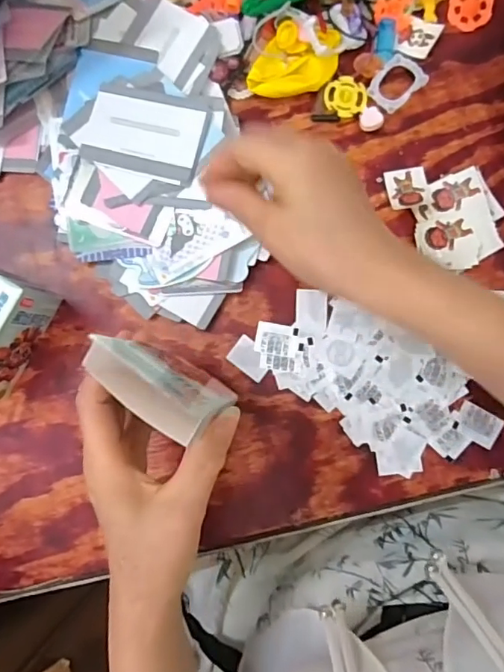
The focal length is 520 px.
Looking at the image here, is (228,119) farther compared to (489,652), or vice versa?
(228,119)

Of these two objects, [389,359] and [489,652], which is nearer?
[489,652]

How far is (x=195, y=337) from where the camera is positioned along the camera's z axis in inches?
15.86

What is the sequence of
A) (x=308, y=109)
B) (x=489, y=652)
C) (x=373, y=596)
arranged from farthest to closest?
(x=308, y=109) > (x=373, y=596) > (x=489, y=652)

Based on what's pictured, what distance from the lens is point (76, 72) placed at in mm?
404

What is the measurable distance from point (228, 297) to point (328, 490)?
164mm

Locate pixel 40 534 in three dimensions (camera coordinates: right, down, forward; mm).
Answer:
(-164, 154, 406)

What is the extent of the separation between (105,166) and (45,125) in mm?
75

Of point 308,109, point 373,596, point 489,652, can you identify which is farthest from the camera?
point 308,109

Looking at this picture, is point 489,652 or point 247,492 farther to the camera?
point 247,492

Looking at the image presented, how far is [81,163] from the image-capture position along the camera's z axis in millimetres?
395

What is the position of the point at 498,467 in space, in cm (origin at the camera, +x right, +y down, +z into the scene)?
(17.9, 9.5, 37.9)

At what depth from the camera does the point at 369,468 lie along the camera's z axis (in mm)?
388

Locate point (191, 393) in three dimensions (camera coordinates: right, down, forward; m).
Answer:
(-0.033, 0.031, 0.281)

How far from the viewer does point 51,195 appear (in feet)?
1.368

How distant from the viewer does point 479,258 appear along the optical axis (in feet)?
1.251

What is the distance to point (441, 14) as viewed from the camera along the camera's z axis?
15.55 inches

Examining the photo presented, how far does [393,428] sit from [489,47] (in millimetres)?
303

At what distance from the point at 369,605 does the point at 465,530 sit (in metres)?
0.088

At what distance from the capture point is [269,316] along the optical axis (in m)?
0.400

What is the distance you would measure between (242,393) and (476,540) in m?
0.193

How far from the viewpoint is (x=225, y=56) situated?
39.8cm

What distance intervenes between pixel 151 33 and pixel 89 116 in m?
0.081
